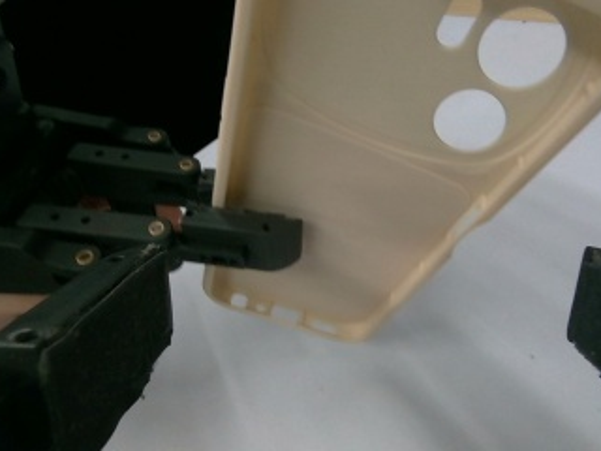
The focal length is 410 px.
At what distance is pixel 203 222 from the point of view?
0.14 meters

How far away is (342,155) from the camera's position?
123mm

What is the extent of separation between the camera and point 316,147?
0.406 ft

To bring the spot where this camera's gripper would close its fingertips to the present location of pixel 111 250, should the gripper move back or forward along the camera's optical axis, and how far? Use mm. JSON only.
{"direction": "forward", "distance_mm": 23}

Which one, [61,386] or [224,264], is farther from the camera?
[224,264]

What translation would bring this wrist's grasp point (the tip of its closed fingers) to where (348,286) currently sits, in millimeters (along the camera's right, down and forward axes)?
(4, 19, 59)

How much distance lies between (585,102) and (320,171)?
0.238 feet

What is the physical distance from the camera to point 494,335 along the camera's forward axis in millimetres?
188

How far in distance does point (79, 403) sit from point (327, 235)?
0.10 m

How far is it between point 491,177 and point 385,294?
72mm

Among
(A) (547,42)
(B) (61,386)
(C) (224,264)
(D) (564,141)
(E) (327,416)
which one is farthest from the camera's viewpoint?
(A) (547,42)

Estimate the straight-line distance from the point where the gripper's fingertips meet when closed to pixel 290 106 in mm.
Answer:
45

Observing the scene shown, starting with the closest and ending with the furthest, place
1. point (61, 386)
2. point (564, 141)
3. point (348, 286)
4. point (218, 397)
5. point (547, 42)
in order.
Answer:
point (61, 386) < point (564, 141) < point (348, 286) < point (218, 397) < point (547, 42)

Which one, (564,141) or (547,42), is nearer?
(564,141)

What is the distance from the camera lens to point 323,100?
0.367 ft

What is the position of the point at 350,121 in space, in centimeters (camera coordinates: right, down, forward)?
(1.4, -2.9, 11.4)

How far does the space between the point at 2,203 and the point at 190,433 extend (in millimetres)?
169

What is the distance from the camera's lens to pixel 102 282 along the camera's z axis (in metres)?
0.07

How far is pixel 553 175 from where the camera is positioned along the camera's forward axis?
22.8 centimetres

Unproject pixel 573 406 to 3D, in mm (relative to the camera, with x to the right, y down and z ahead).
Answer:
(109, 73, 155)

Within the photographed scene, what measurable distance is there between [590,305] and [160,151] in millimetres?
149

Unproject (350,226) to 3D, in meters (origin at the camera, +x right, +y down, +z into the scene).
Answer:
(0.018, 0.000, 0.144)

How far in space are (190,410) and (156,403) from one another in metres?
0.03

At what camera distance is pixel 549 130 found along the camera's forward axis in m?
0.10

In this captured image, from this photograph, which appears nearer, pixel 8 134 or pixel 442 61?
pixel 442 61

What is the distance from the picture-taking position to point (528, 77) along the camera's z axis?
29.1cm

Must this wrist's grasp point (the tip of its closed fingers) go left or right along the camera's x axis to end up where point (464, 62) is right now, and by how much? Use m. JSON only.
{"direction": "right", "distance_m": 0.023}
